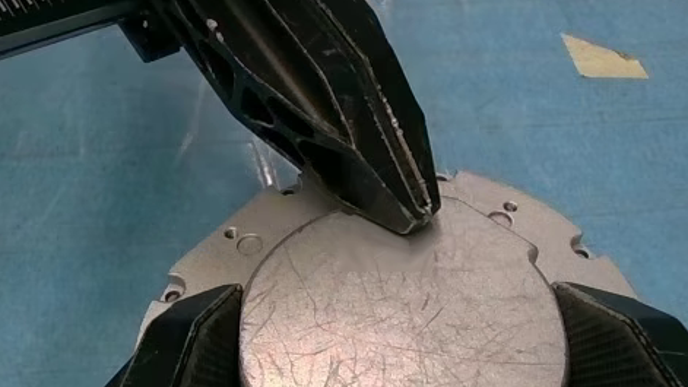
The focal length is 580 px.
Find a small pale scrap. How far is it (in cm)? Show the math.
Pixel: (596, 62)
Opposite edges: (569, 53), (644, 78)
Span in the image = √((644 - 569)² + (78 - 53)²) = 79 px
True span ≈ 2.7 cm
Distance = focal length × true span / span in the image = 580 × 2.7 / 79 = 19.8 cm
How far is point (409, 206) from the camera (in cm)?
9.8
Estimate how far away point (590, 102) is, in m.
0.19
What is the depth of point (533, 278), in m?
0.10
